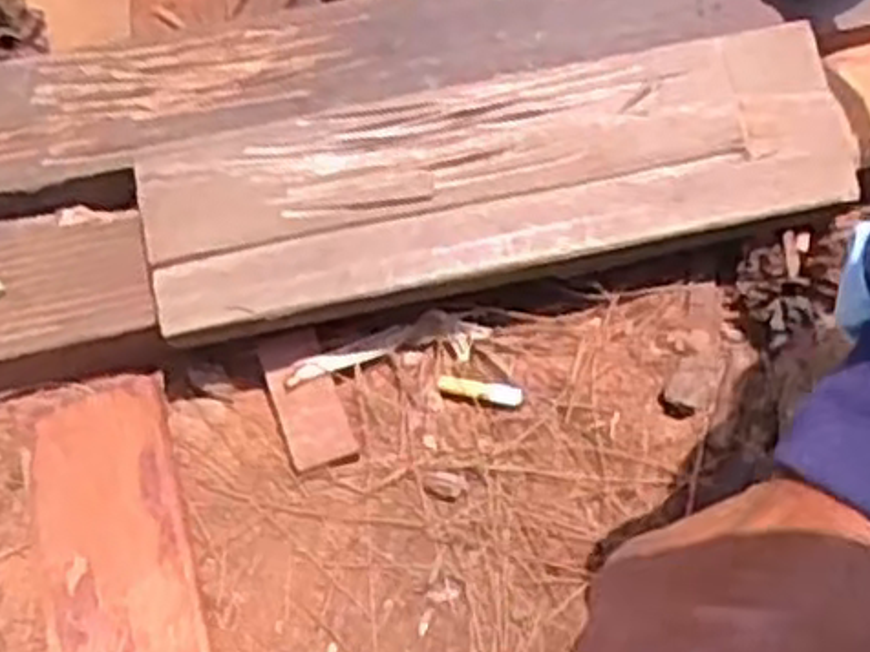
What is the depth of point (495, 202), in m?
0.525
